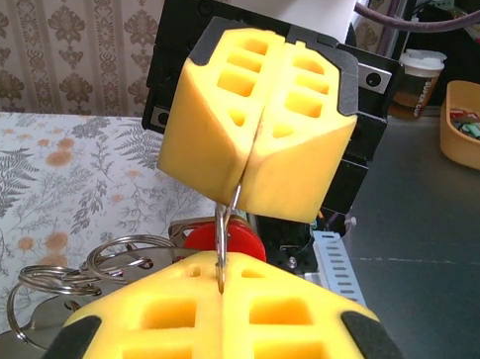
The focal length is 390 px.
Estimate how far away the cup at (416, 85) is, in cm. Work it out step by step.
Physical size ≈ 14.1 cm
Endpoints: (410, 118), (424, 51)
Size in the image = sqrt((424 - 410)^2 + (118 - 51)^2) = 68 px
Distance = focal length * physical size / size in the image = 390 * 14.1 / 68 = 80.9 cm
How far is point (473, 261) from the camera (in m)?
0.527
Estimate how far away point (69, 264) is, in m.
0.483
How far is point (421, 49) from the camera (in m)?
0.788
